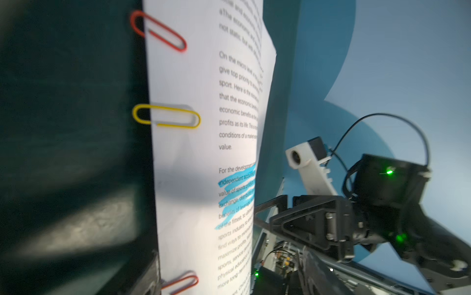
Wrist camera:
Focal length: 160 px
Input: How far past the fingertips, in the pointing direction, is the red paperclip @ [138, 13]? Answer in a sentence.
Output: Only counting the approach direction, the red paperclip @ [138, 13] is forward of the fingertip plane by 21 mm.
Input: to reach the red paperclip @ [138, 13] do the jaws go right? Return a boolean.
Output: False
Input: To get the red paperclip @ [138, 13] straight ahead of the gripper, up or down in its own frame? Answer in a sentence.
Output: In the gripper's frame, the vertical direction toward the red paperclip @ [138, 13] is up.
